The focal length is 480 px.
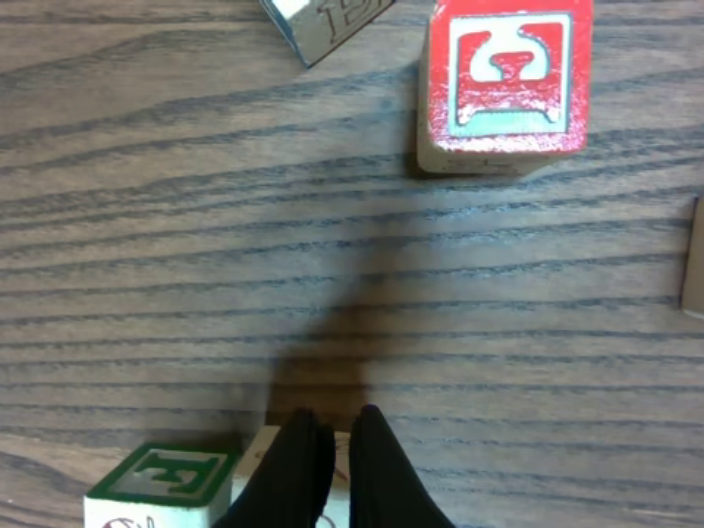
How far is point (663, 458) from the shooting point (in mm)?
124

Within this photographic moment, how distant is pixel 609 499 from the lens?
12.6 centimetres

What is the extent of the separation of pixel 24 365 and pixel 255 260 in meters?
0.078

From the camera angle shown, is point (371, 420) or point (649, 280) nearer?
point (371, 420)

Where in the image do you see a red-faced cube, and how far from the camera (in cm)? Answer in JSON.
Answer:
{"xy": [505, 79], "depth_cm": 9.2}

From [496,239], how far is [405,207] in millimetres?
24

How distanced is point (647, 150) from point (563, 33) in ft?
0.153

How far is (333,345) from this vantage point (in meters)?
0.128

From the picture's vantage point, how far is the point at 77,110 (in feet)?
0.425

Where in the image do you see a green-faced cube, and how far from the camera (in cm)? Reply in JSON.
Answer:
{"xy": [163, 484], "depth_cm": 11.1}

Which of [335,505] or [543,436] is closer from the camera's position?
[335,505]

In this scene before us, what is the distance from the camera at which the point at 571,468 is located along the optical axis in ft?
0.413

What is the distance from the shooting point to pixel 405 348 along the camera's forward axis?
0.127 meters

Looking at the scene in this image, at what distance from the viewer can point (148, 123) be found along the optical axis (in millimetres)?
128

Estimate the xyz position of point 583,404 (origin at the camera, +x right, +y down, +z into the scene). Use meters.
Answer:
(0.059, 0.036, 0.125)

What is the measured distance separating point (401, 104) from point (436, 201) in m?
0.026

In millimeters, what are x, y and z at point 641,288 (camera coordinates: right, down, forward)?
(72, 6, 122)

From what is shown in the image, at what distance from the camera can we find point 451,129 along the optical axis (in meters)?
0.093
